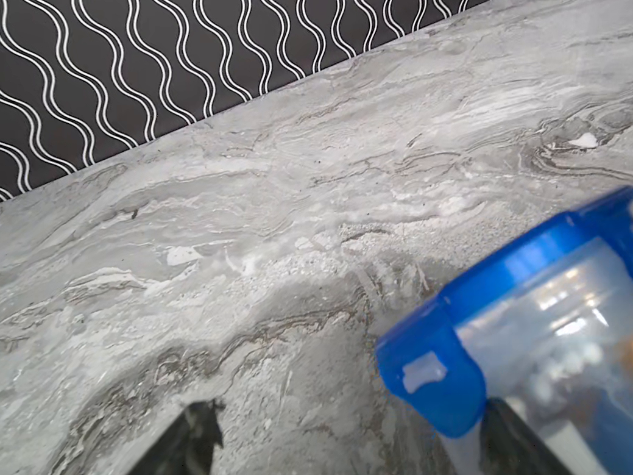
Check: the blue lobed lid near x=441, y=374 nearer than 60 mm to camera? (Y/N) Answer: N
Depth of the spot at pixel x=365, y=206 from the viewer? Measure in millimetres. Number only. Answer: 344
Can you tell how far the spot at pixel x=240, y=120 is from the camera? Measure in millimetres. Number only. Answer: 496
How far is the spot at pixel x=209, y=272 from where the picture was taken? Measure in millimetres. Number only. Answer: 342
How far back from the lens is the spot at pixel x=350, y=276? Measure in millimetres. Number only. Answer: 300
